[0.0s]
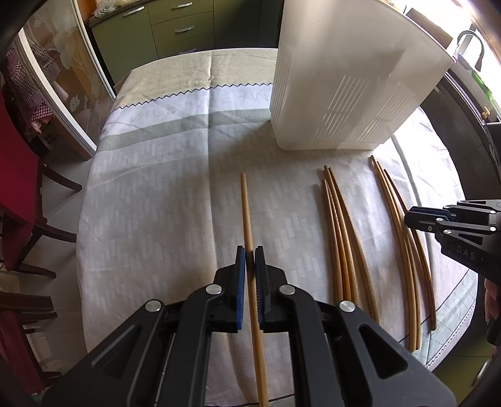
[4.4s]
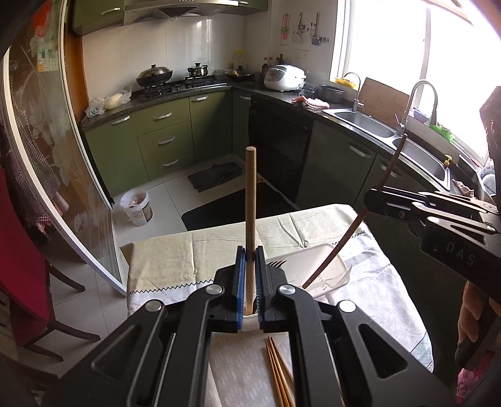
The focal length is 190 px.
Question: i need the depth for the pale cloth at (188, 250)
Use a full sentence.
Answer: The camera sees the pale cloth at (188, 250) at a depth of 40.3 cm.

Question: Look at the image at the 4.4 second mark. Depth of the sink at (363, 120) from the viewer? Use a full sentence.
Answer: The sink at (363, 120) lies at roughly 102.5 cm from the camera.

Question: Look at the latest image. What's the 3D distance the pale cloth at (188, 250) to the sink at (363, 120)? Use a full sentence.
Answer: The pale cloth at (188, 250) and the sink at (363, 120) are 127.4 cm apart.

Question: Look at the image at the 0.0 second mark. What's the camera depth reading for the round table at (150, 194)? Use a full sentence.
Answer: Looking through the camera, the round table at (150, 194) is about 16.0 cm away.

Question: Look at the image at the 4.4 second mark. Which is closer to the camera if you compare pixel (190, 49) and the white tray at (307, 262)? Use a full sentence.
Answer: The nearer to the camera, of pixel (190, 49) and the white tray at (307, 262), is the white tray at (307, 262).

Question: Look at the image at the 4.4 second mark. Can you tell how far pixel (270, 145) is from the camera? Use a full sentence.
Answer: The estimated depth of pixel (270, 145) from the camera is 137.7 cm.

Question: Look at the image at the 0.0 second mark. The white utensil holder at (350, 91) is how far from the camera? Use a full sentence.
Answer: In camera coordinates, the white utensil holder at (350, 91) has a depth of 10.6 cm.

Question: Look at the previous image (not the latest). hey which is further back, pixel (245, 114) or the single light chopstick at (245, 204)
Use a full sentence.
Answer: Of the two, pixel (245, 114) and the single light chopstick at (245, 204), the farther is pixel (245, 114).

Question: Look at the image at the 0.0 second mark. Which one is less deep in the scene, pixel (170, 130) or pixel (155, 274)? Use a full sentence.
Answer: Of pixel (155, 274) and pixel (170, 130), the one nearer the lens is pixel (155, 274).

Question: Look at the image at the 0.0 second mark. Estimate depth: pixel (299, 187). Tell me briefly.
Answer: The camera is separated from pixel (299, 187) by 17.0 cm.

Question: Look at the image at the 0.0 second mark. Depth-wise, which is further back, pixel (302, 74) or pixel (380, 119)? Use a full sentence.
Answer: Of pixel (302, 74) and pixel (380, 119), the more distant from the viewpoint is pixel (380, 119).

